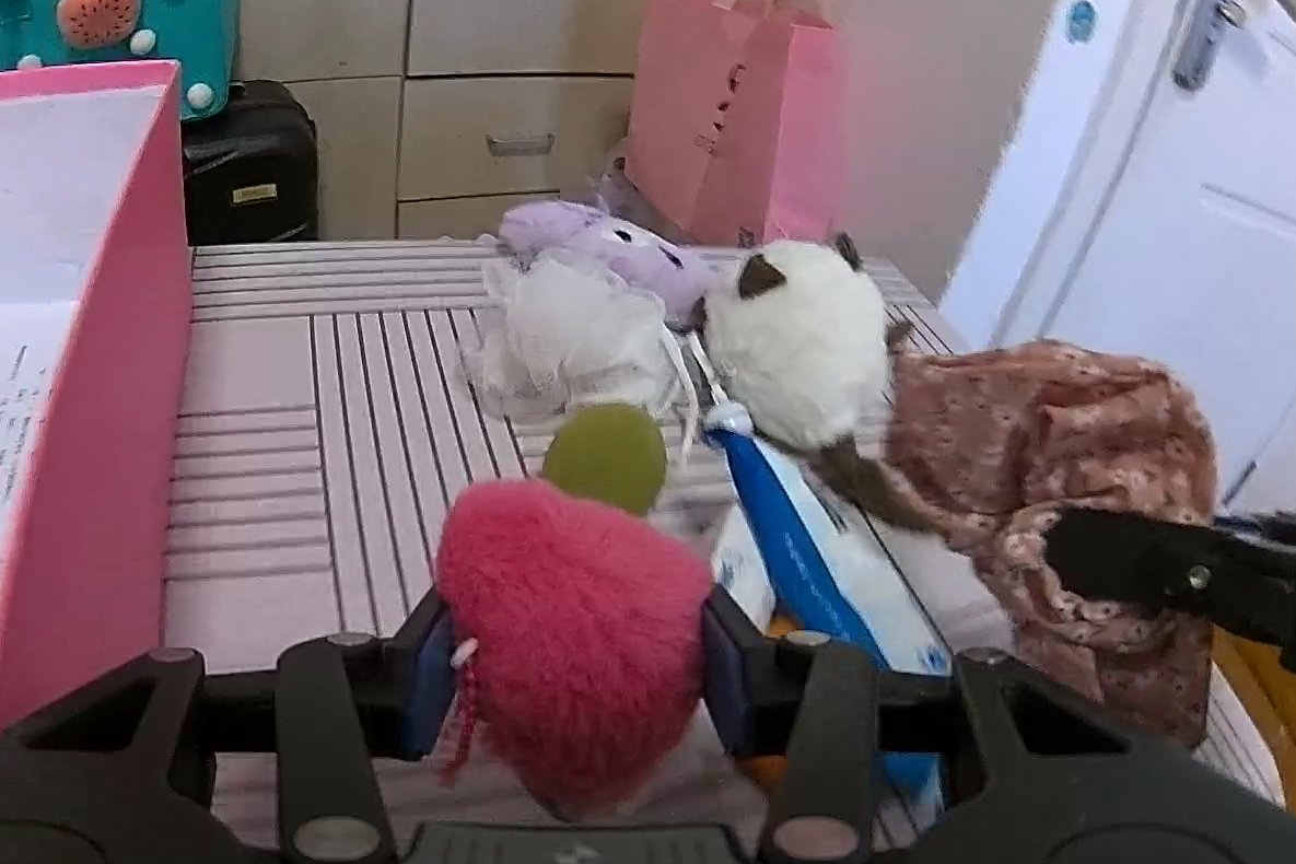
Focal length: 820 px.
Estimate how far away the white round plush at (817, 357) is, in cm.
32.1
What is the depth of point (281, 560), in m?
0.242
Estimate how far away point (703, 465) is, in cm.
30.8
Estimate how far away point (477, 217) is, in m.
1.188
